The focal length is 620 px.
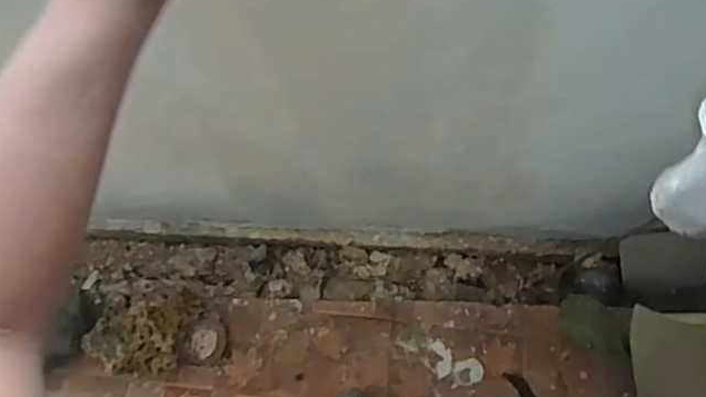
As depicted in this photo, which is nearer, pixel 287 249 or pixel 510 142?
pixel 510 142

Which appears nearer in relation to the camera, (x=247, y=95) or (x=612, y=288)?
(x=247, y=95)

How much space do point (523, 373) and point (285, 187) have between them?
711mm

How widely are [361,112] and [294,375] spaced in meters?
0.789

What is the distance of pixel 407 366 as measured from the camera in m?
1.494

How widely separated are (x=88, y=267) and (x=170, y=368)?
553mm

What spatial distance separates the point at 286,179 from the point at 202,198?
0.300 metres

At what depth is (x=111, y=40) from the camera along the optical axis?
0.371 metres

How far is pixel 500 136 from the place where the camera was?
3.456ft

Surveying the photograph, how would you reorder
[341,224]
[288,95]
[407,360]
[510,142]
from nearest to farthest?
[288,95] < [510,142] < [407,360] < [341,224]

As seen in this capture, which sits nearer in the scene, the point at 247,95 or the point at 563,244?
the point at 247,95

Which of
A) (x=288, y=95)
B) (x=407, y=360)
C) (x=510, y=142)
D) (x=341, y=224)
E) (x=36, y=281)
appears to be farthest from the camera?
(x=341, y=224)

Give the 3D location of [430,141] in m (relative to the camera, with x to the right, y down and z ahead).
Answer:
(0.133, -0.096, 1.048)

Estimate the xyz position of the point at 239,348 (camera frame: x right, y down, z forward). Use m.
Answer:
(-0.268, 0.358, 1.551)

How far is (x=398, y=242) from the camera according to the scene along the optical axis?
1.681 meters

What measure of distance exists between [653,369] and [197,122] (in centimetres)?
98.3

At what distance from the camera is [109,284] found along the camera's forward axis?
1.800m

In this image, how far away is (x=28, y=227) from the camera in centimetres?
33.9

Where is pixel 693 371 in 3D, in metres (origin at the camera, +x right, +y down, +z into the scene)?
(0.614, 0.313, 1.101)

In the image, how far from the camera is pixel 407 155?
1.081 meters

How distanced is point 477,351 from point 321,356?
37.2 cm

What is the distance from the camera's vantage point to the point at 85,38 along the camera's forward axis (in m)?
0.357

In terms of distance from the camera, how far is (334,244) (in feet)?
5.673
